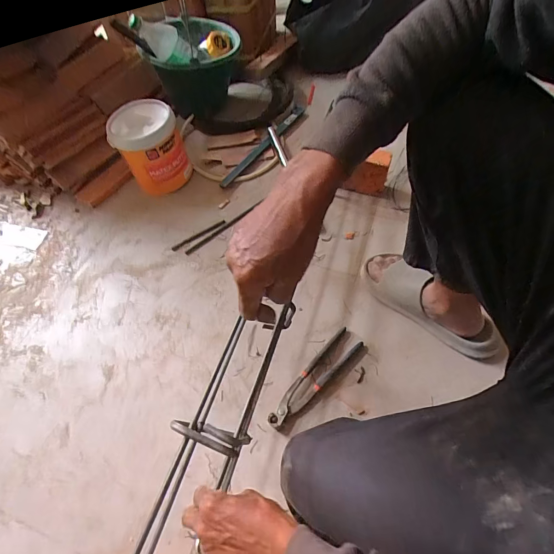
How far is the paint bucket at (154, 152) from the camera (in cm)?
85.9
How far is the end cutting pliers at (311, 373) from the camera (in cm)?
61.9
